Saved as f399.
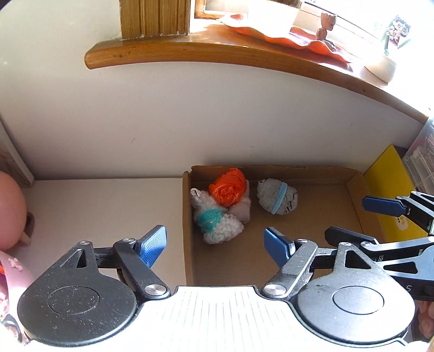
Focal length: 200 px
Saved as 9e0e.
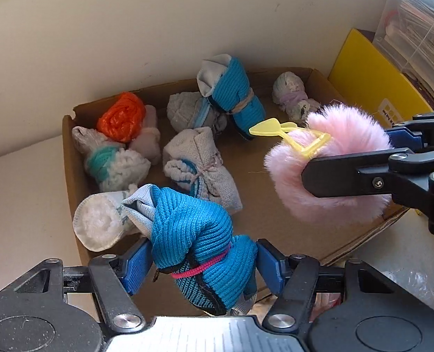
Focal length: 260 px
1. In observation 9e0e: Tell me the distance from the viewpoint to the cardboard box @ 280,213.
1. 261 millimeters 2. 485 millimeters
1
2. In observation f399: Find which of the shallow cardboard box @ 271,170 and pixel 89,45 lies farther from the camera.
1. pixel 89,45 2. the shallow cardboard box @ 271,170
2
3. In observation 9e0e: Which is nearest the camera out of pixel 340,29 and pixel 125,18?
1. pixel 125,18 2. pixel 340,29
1
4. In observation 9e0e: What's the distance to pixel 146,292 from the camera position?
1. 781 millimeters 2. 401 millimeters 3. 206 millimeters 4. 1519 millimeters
3
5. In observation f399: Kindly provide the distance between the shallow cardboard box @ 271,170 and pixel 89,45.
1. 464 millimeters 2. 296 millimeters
2
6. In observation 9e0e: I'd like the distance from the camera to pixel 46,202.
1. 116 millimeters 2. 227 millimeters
2
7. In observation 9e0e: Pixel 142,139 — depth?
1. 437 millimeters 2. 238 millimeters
2
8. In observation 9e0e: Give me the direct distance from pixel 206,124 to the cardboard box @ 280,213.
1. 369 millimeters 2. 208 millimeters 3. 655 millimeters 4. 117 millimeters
4
